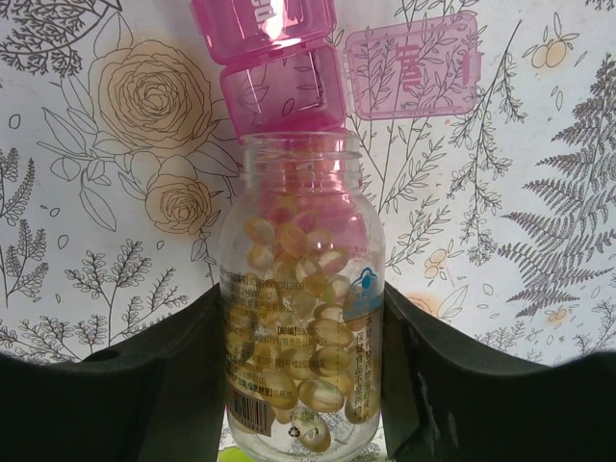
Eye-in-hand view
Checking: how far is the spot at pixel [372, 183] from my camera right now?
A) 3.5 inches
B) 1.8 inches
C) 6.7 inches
C) 6.7 inches
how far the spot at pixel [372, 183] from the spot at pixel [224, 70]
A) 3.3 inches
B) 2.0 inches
A) 3.3 inches
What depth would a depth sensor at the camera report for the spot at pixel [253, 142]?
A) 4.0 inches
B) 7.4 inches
A) 4.0 inches
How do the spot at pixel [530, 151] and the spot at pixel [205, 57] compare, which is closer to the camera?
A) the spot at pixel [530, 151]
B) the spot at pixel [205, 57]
B) the spot at pixel [205, 57]
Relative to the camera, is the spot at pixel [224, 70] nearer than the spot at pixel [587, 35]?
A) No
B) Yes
B) Yes
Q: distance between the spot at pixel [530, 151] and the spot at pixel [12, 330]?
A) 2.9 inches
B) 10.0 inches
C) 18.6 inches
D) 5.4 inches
B) 10.0 inches
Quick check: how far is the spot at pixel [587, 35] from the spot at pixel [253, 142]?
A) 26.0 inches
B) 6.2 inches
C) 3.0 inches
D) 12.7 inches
B) 6.2 inches
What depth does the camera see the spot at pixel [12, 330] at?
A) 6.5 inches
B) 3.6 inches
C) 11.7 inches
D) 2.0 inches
A) 6.5 inches
